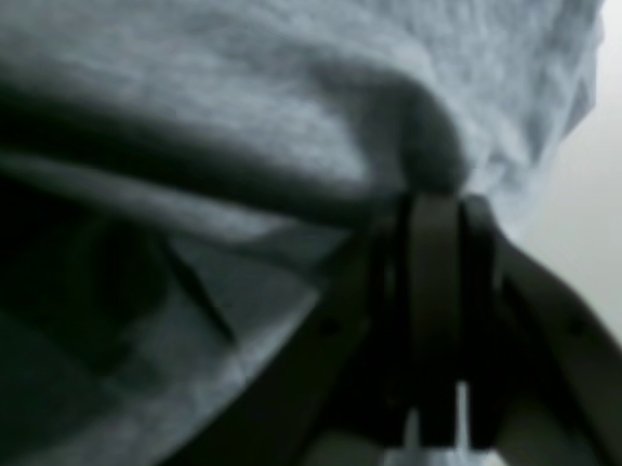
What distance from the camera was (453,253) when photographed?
9.9cm

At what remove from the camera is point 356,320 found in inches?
3.38

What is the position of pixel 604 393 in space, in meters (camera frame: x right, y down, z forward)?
(0.034, 0.019, 0.063)

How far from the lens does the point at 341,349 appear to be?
0.081 m

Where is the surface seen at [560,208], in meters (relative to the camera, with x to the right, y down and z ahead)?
(0.096, -0.010, 0.217)

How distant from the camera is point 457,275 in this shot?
0.098 meters

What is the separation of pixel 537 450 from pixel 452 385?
21 millimetres

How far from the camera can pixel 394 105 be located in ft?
0.441

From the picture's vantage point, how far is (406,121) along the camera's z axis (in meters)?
0.134

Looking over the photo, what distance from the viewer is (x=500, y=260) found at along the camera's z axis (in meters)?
0.094

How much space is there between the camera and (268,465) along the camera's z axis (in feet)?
0.203

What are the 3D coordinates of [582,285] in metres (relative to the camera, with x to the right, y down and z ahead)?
(0.110, 0.021, 0.226)

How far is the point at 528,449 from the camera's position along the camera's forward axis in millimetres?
82
